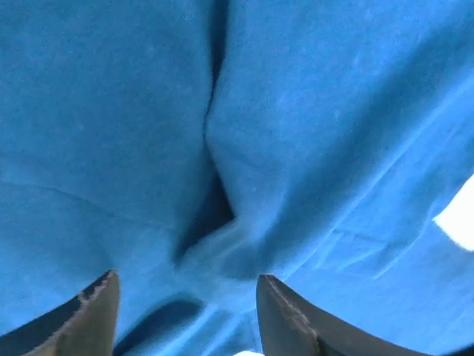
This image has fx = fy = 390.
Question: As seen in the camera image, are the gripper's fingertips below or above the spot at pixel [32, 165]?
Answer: below

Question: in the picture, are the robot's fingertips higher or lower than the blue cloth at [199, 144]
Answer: lower

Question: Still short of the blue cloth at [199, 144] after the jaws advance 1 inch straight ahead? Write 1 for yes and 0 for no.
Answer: 1

